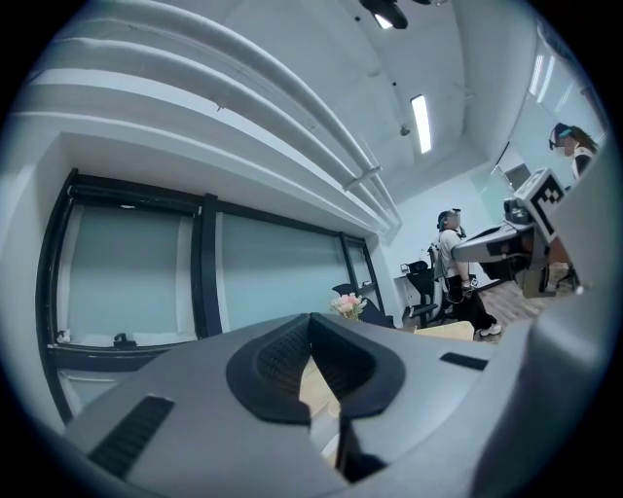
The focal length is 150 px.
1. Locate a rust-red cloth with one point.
no rust-red cloth in view
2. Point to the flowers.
[348, 304]
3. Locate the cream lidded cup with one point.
not in the image
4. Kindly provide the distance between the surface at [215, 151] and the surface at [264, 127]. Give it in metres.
0.31 m
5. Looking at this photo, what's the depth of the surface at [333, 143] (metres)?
2.00 m
